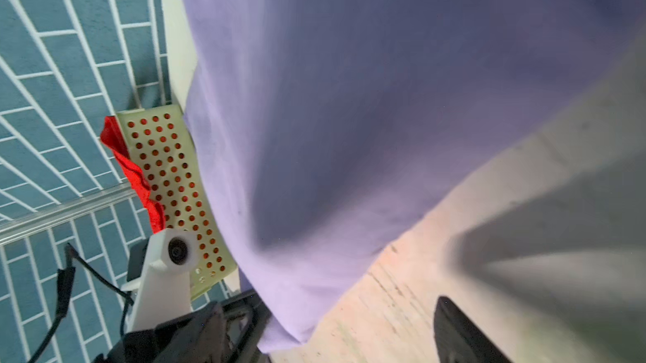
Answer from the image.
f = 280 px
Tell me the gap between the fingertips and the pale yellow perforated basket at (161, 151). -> Approximately 0.40 m.
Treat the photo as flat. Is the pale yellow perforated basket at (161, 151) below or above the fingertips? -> Above.
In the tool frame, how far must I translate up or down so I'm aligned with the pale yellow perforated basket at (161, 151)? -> Down 0.09 m.
